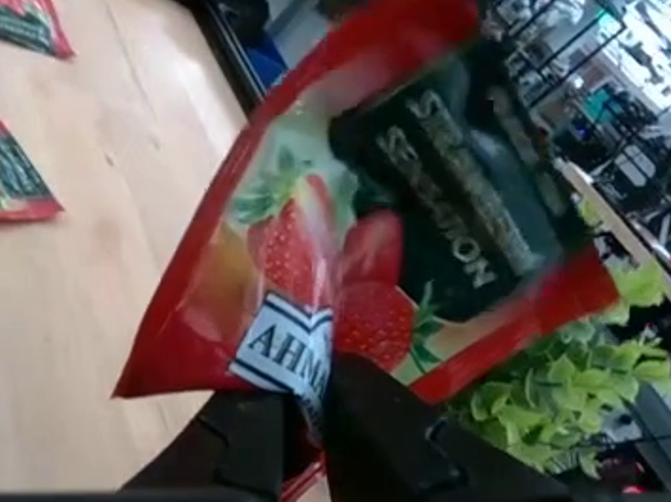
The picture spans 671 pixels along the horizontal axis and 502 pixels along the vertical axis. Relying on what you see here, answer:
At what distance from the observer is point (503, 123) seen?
10.9cm

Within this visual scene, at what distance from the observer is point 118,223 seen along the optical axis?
30.6 cm

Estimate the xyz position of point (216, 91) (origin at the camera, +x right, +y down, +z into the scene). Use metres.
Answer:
(-0.100, -0.132, 0.495)

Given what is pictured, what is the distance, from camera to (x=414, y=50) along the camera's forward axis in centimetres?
10.4

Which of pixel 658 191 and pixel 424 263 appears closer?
pixel 424 263

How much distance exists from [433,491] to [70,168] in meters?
0.29

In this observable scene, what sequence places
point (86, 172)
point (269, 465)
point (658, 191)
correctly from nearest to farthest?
point (269, 465), point (86, 172), point (658, 191)

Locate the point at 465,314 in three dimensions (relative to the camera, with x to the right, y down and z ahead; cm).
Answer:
(2.3, 1.1, 11.3)

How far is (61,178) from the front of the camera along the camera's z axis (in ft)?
0.97

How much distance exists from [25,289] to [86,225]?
5.8 cm

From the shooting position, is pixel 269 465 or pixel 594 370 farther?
pixel 594 370

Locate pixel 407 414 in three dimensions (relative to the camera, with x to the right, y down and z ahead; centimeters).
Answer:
(0.9, 2.0, 7.7)

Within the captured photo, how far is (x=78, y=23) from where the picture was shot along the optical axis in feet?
1.32

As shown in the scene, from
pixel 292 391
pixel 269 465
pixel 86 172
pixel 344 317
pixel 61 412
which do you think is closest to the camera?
pixel 269 465

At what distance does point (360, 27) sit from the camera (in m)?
0.10

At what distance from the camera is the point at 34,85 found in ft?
1.07

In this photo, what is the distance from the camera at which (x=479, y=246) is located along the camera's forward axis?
112mm

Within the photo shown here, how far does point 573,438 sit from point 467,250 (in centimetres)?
17.0

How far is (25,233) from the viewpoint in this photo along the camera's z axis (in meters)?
0.26

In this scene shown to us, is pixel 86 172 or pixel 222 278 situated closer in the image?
pixel 222 278

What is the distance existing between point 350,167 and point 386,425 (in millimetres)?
47

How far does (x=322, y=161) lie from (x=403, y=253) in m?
0.02

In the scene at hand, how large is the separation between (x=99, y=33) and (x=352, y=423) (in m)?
0.42
